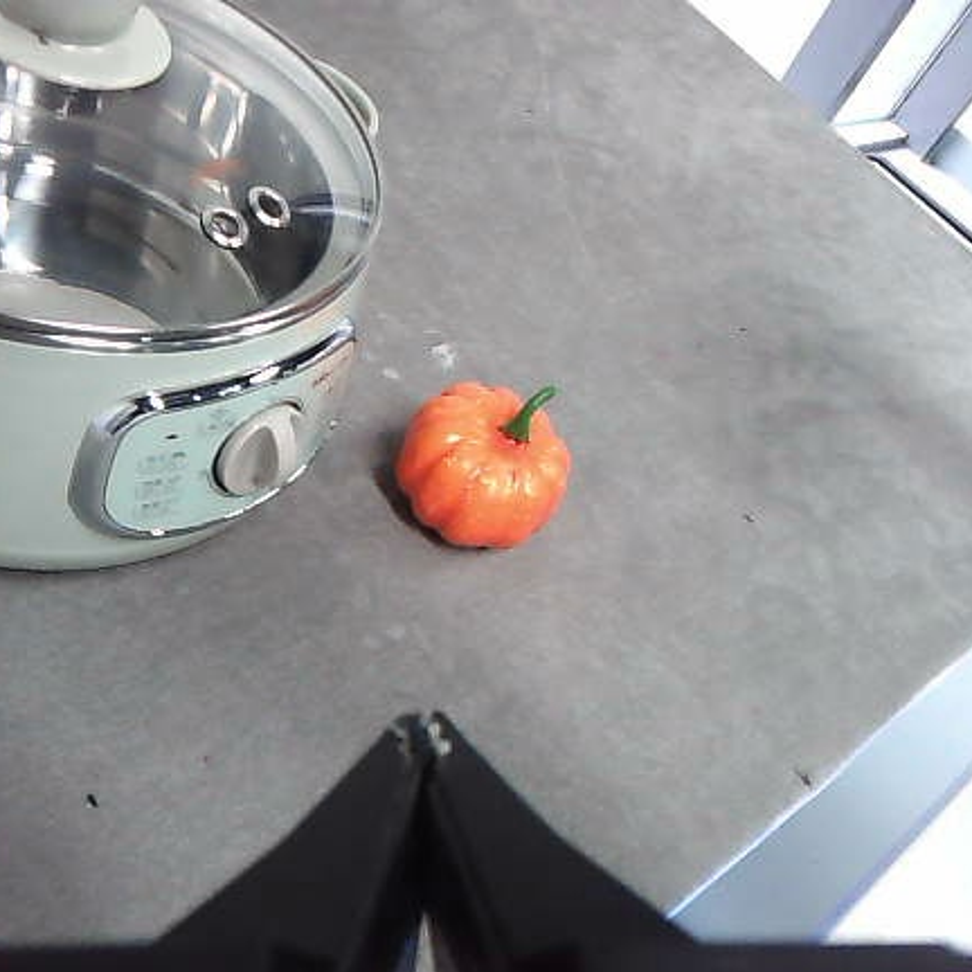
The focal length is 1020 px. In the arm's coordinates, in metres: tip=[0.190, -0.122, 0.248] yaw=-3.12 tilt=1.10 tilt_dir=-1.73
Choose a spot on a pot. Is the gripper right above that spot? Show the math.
Pot: at (28, 257)
Where the gripper would land: below the image
Gap right in the image: about -0.123 m
Gap up in the image: about 0.352 m
Image right, in the arm's axes = (cos(yaw), sin(yaw)) = (cos(-3.12), sin(-3.12)) = (-1.000, -0.022)
Image up, in the arm's axes = (-sin(yaw), cos(yaw)) = (0.022, -1.000)
Move = gap right * image right + gap up * image up = -0.123 * (-1.000, -0.022) + 0.352 * (0.022, -1.000) = (0.131, -0.349) m
Goal = tip + move = (0.190, -0.122) + (0.131, -0.349) = (0.321, -0.471) m
Distance to move = sqrt(0.131^2 + (-0.349)^2) = 0.373 m
Lined up (within 0.02 m)? 0.373 >= 0.02, so no
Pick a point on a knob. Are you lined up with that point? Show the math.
Knob: at (257, 460)
Where the gripper would land: below the image
Gap right in the image: about -0.010 m
Gap up in the image: about 0.206 m
Image right, in the arm's axes = (cos(yaw), sin(yaw)) = (cos(-3.12), sin(-3.12)) = (-1.000, -0.022)
Image up, in the arm's axes = (-sin(yaw), cos(yaw)) = (0.022, -1.000)
Move = gap right * image right + gap up * image up = -0.010 * (-1.000, -0.022) + 0.206 * (0.022, -1.000) = (0.015, -0.206) m
Goal = tip + move = (0.190, -0.122) + (0.015, -0.206) = (0.205, -0.328) m
Distance to move = sqrt(0.015^2 + (-0.206)^2) = 0.207 m
Lined up (within 0.02 m)? 0.207 >= 0.02, so no
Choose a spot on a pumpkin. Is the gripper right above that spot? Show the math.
Pumpkin: at (482, 466)
Where the gripper would land: below the image
Gap right in the image: about 0.097 m
Gap up in the image: about 0.266 m
Image right, in the arm's axes = (cos(yaw), sin(yaw)) = (cos(-3.12), sin(-3.12)) = (-1.000, -0.022)
Image up, in the arm's axes = (-sin(yaw), cos(yaw)) = (0.022, -1.000)
Move = gap right * image right + gap up * image up = 0.097 * (-1.000, -0.022) + 0.266 * (0.022, -1.000) = (-0.091, -0.268) m
Goal = tip + move = (0.190, -0.122) + (-0.091, -0.268) = (0.099, -0.390) m
Distance to move = sqrt((-0.091)^2 + (-0.268)^2) = 0.283 m
Lined up (within 0.02 m)? 0.283 >= 0.02, so no
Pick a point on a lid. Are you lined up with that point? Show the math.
Lid: at (7, 196)
Where the gripper would land: below the image
Gap right in the image: about -0.132 m
Gap up in the image: about 0.349 m
Image right, in the arm's axes = (cos(yaw), sin(yaw)) = (cos(-3.12), sin(-3.12)) = (-1.000, -0.022)
Image up, in the arm's axes = (-sin(yaw), cos(yaw)) = (0.022, -1.000)
Move = gap right * image right + gap up * image up = -0.132 * (-1.000, -0.022) + 0.349 * (0.022, -1.000) = (0.140, -0.346) m
Goal = tip + move = (0.190, -0.122) + (0.140, -0.346) = (0.330, -0.468) m
Distance to move = sqrt(0.140^2 + (-0.346)^2) = 0.373 m
Lined up (within 0.02 m)? 0.373 >= 0.02, so no
